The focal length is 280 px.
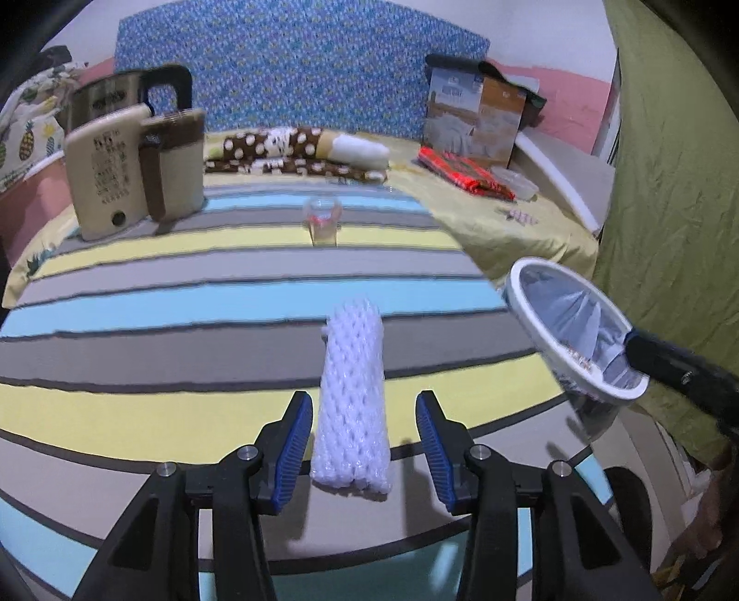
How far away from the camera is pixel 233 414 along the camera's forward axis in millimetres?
142

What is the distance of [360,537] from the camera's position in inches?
4.28

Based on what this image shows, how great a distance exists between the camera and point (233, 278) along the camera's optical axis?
8.75 inches

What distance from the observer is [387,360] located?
0.625ft

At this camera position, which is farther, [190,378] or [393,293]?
[393,293]

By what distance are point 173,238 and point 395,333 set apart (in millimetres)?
262

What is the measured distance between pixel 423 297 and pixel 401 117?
1.444 metres

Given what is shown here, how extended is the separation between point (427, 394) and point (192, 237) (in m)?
0.287

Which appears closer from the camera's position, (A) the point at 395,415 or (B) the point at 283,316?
(A) the point at 395,415

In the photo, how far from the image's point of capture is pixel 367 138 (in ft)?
3.830

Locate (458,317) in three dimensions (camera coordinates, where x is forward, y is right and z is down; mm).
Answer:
(236, 79, -5)

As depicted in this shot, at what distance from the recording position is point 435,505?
0.126 m

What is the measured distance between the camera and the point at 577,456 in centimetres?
15.2

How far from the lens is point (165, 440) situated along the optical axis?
119 mm

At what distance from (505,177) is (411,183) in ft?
1.776

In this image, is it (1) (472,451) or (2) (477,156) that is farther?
(2) (477,156)

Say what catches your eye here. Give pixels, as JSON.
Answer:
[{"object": "white foam net sleeve", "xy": [354, 398]}, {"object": "small clear plastic cup", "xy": [324, 222]}, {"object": "steel kettle", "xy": [111, 95]}, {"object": "cream boxy kettle", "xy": [134, 171]}]

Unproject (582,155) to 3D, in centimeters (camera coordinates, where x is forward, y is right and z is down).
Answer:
(77.4, 90.8, -71.1)
